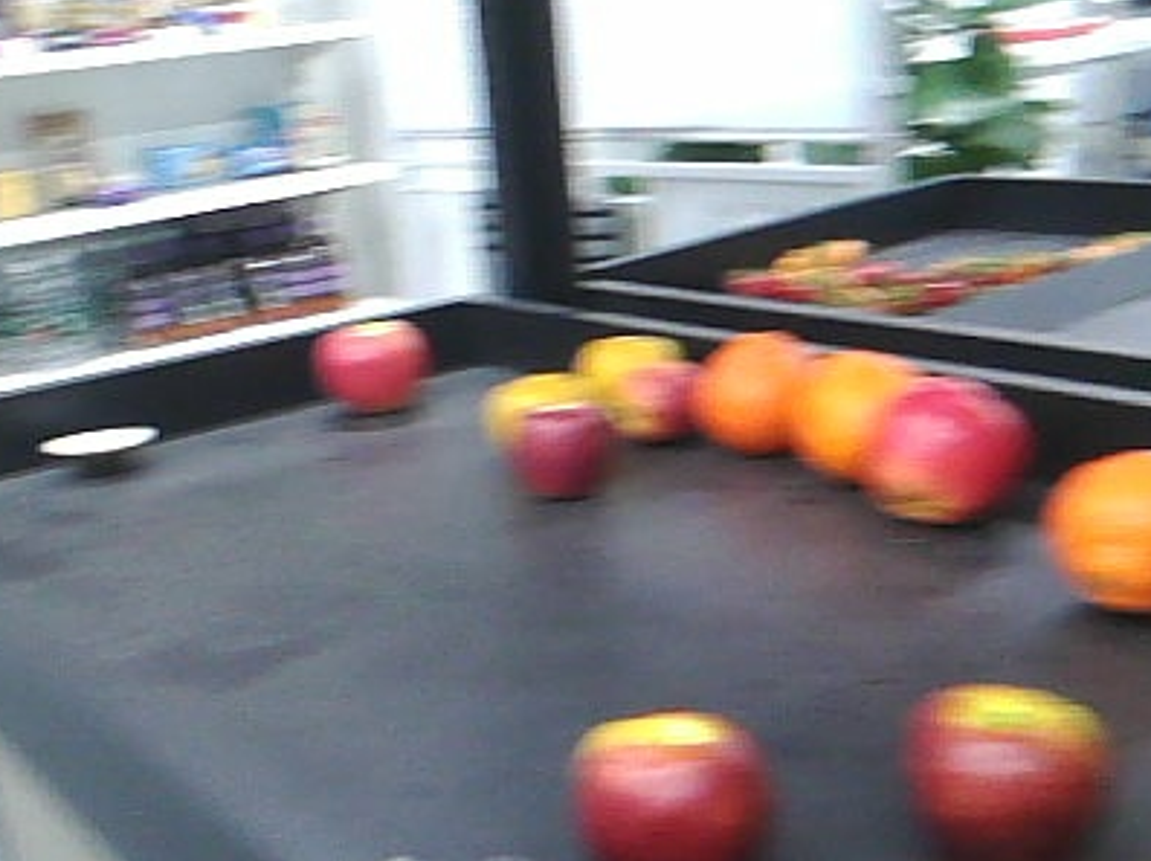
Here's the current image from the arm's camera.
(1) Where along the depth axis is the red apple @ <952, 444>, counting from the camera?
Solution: 36.6 inches from the camera.
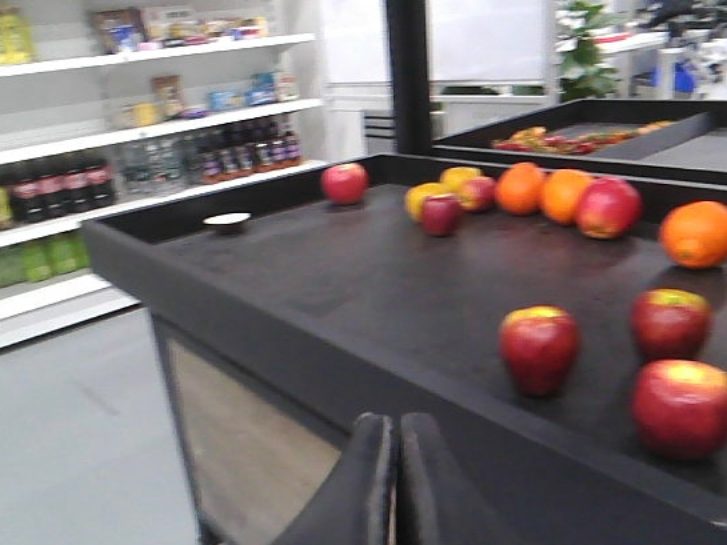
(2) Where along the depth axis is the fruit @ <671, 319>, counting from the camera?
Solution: 24.7 inches from the camera.
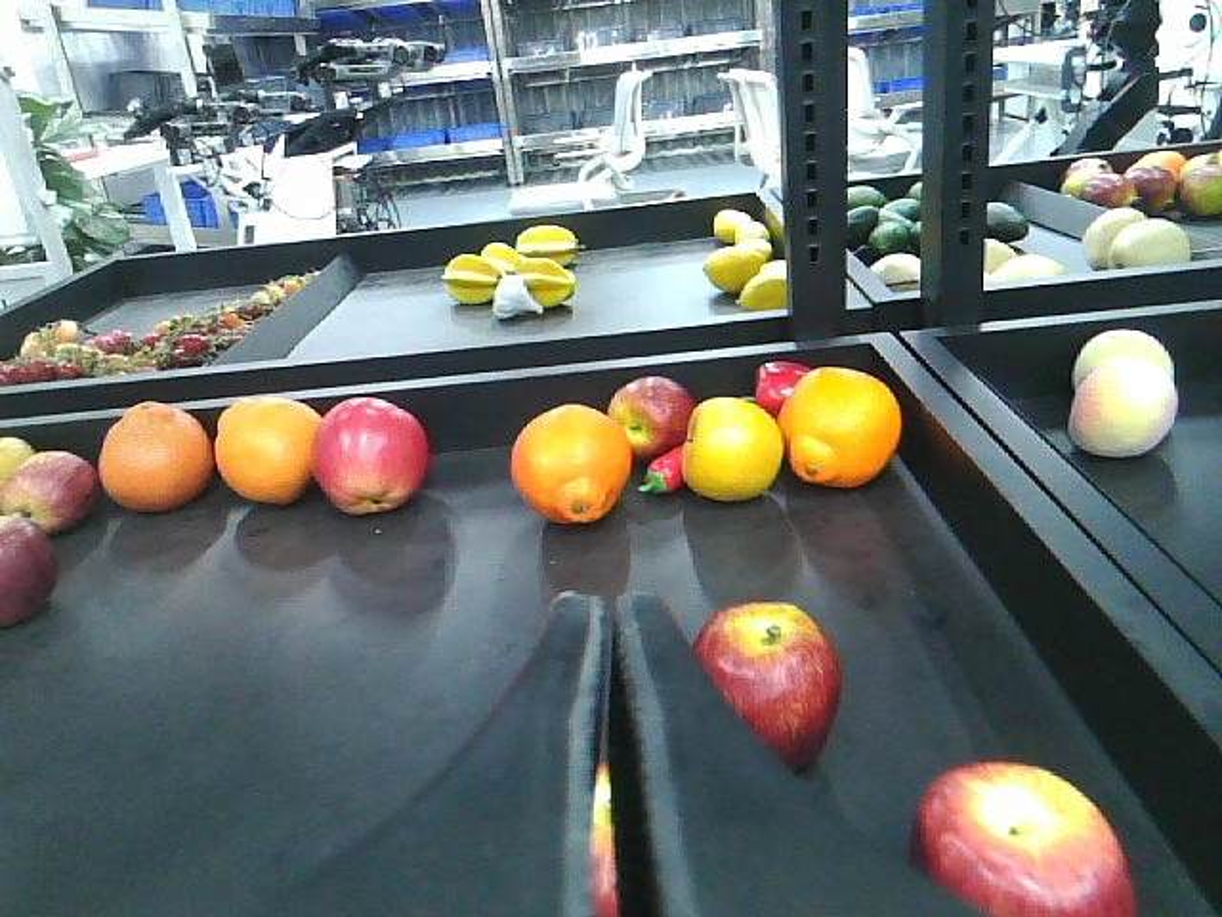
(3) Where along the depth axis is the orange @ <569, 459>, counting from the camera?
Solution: 27.8 inches from the camera.
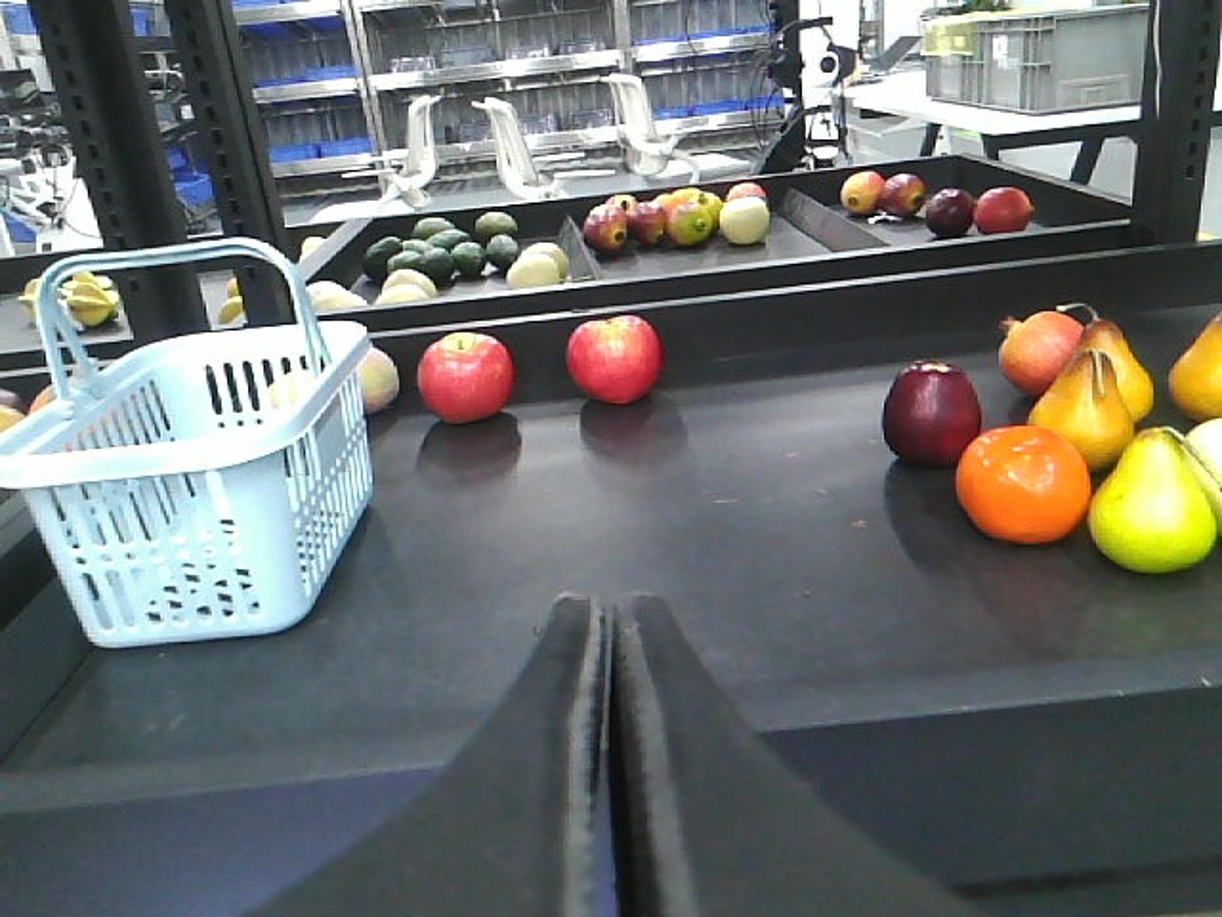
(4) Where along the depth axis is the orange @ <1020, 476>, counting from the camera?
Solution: 24.7 inches from the camera.
